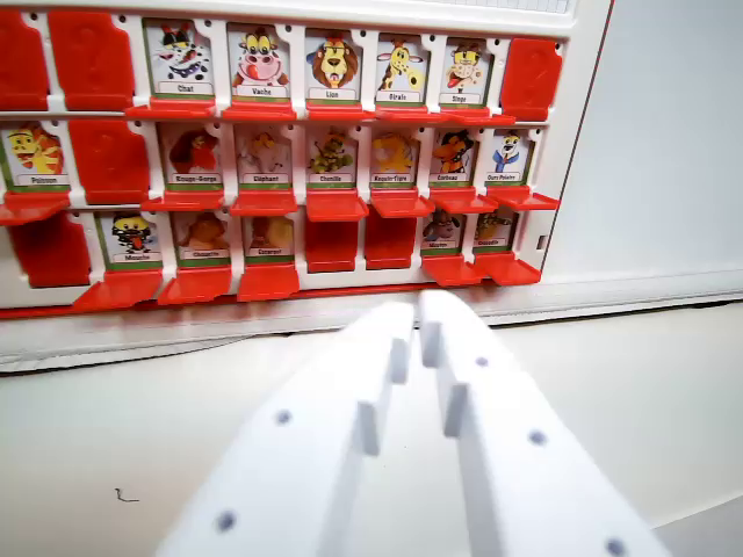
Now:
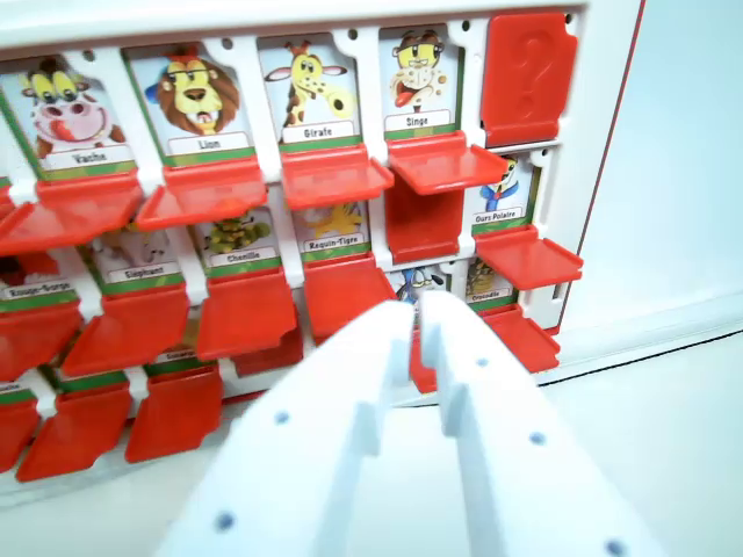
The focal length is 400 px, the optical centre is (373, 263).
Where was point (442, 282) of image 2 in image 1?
[459, 224]
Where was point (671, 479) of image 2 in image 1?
[621, 407]
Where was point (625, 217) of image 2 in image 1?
[589, 197]
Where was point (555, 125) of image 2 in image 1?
[545, 111]
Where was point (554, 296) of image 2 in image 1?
[538, 247]
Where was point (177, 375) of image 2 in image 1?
[268, 263]
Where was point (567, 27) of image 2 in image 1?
[556, 50]
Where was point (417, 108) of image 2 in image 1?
[460, 90]
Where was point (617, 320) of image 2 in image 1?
[582, 280]
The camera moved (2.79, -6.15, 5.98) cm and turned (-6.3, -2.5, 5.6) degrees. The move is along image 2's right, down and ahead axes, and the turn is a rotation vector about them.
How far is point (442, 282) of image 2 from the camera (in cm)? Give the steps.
Match in image 1: (459, 224)
Lens distortion: small
Without the rotation = (459, 224) rotated by (6.3, 2.5, -5.6) degrees = (473, 169)
Parallax in y = 169 - 282 = -113 px
Pixels from centre = 169 - 263 = -94 px
Depth = (focal length * move down - pixels from centre * move ahead) / parallax = (400 * (-6.15) - (-94) * 5.98) / (-113) = (-2460 - (-562.12)) / (-113) = -1897.88 / (-113) = 16.8 cm
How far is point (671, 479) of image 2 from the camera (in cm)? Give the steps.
Match in image 1: (621, 407)
Lens distortion: small
Without the rotation = (621, 407) rotated by (6.3, 2.5, -5.6) degrees = (649, 337)
Parallax in y = 337 - 479 = -142 px
Pixels from centre = 337 - 263 = 74 px
Depth = (focal length * move down - pixels from centre * move ahead) / parallax = (400 * (-6.15) - 74 * 5.98) / (-142) = (-2460 - 442.52) / (-142) = -2902.52 / (-142) = 20.4 cm
